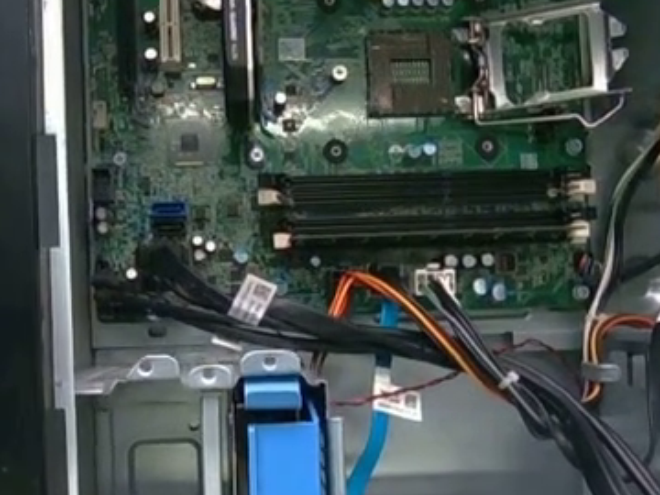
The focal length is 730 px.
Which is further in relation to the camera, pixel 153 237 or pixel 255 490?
pixel 153 237

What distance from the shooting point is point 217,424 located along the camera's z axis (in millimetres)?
209

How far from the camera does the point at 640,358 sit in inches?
12.86

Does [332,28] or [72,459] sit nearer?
[72,459]

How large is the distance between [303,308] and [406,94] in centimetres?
13.7

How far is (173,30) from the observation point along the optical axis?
13.57 inches

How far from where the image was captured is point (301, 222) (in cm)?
34.2

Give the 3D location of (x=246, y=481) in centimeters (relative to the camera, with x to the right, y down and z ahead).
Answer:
(-2.5, 6.9, 21.0)

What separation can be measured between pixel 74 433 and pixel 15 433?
16mm

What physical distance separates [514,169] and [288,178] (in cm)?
11.0

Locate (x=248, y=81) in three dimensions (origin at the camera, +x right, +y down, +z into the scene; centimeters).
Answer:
(-3.3, -6.5, 29.2)

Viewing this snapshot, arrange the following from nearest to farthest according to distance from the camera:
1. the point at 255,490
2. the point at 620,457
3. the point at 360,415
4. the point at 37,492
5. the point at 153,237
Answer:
the point at 37,492, the point at 255,490, the point at 620,457, the point at 153,237, the point at 360,415

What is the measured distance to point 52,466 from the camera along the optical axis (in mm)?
188

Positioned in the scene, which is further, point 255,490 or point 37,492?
point 255,490

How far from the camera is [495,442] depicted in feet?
1.24

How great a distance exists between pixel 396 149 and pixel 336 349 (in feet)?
0.38

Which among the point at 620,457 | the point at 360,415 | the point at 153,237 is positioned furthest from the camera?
the point at 360,415

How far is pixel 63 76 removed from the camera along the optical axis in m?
0.20

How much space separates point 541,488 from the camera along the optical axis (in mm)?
378

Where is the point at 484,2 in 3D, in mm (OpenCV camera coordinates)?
(75, -120, 381)

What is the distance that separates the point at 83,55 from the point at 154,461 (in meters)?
0.20

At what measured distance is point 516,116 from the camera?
376 millimetres

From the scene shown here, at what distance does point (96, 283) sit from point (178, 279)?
5.2 cm
